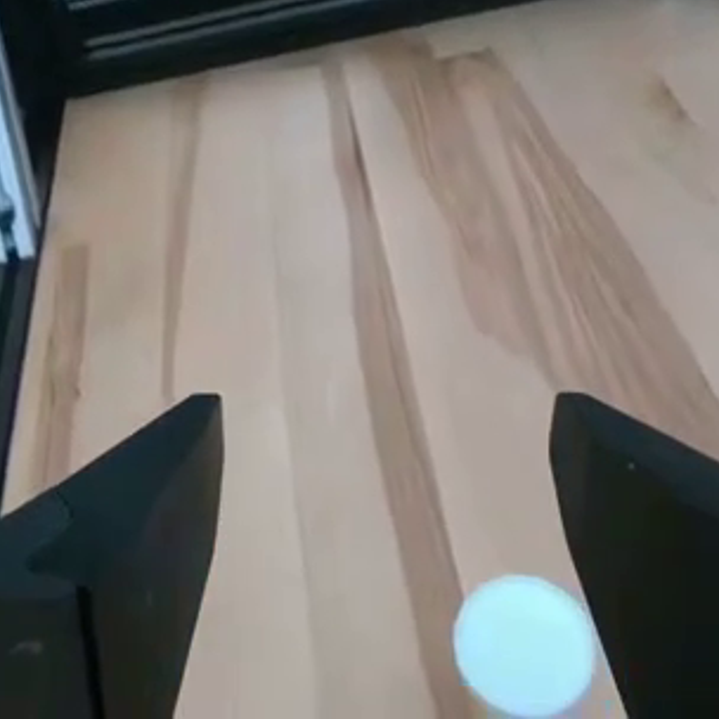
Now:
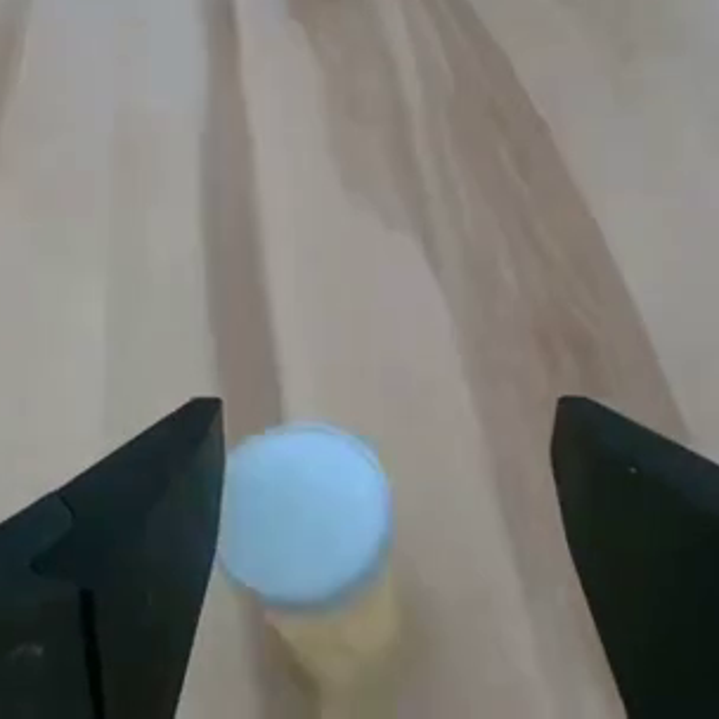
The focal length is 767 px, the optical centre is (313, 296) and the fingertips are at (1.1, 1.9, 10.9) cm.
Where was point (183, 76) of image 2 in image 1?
[328, 229]
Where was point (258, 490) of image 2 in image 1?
[487, 633]
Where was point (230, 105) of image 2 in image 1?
[370, 253]
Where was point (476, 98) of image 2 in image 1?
[579, 242]
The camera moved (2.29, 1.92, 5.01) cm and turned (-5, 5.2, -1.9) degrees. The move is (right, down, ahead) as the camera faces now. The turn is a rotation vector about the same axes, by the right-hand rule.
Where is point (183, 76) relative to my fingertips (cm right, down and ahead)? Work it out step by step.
Same point in image 1: (328, 229)
Lens distortion: small
Corrected for the turn = (328, 229) rotated by (5, -5.2, 1.9) degrees = (261, 160)
Disparity in y = 160 − 76 = 84 px
Pixels from centre = 160 − 296 = -136 px
Depth = (focal length × move down − pixels from centre × move ahead) ÷ disparity = (767 × 1.92 − (-136) × 5.01) ÷ 84 = (1472.64 − (-681.36)) ÷ 84 = 2154 ÷ 84 = 25.6 cm
Right of the camera = (x − centre x) × depth ÷ focal length = (183 − 313) × 25.6 ÷ 767 = -4.3 cm
Down from the camera = (y − centre y) × depth ÷ focal length = (76 − 296) × 25.6 ÷ 767 = -7.3 cm
Offset = (right, down, depth) − fingertips = (-4.3, -7.3, 25.6) − (1.1, 1.9, 10.9) = (-5.4, -9.2, 14.7) cm
Would the fingertips close on that exact spot? no
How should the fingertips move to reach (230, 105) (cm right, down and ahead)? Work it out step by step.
Same point in image 1: (370, 253)
Lens distortion: small
Corrected for the turn = (370, 253) rotated by (5, -5.2, 1.9) degrees = (303, 186)
Disparity in y = 186 − 105 = 81 px
Pixels from centre = 186 − 296 = -110 px
Depth = (focal length × move down − pixels from centre × move ahead) ÷ disparity = (767 × 1.92 − (-110) × 5.01) ÷ 81 = (1472.64 − (-551.1)) ÷ 81 = 2023.74 ÷ 81 = 25.0 cm
Right of the camera = (x − centre x) × depth ÷ focal length = (230 − 313) × 25.0 ÷ 767 = -2.7 cm
Down from the camera = (y − centre y) × depth ÷ focal length = (105 − 296) × 25.0 ÷ 767 = -6.2 cm
Offset = (right, down, depth) − fingertips = (-2.7, -6.2, 25.0) − (1.1, 1.9, 10.9) = (-3.8, -8.1, 14.1) cm
Would the fingertips close on that exact spot? no
